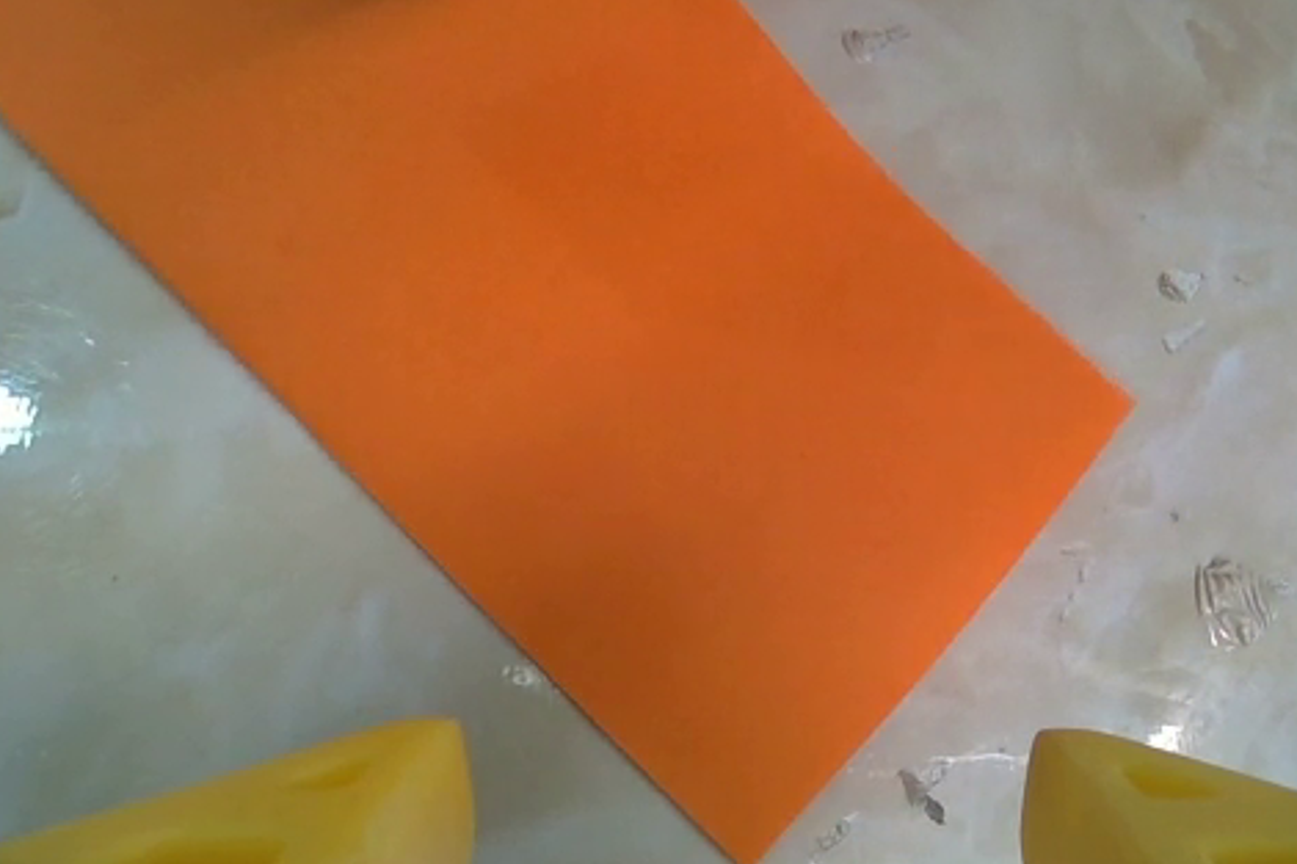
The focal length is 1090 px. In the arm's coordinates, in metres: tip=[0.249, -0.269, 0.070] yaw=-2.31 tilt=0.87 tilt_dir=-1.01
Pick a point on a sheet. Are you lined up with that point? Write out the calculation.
Sheet: at (594, 346)
Spot straight below the gripper: (616, 787)
Gap right in the picture ≈ -0.007 m
Gap up in the picture ≈ 0.063 m
Picture right, in the arm's axes = (cos(yaw), sin(yaw)) = (cos(-2.31), sin(-2.31)) = (-0.674, -0.739)
Picture up, in the arm's axes = (-sin(yaw), cos(yaw)) = (0.739, -0.674)
Move = gap right × picture right + gap up × picture up = -0.007 × (-0.674, -0.739) + 0.063 × (0.739, -0.674) = (0.051, -0.037) m
Goal = tip + move = (0.249, -0.269) + (0.051, -0.037) = (0.300, -0.306) m
Length of the move = √(0.051² + (-0.037)²) = 0.063 m
Lined up (within 0.02 m)? 0.063 ≥ 0.02, so no
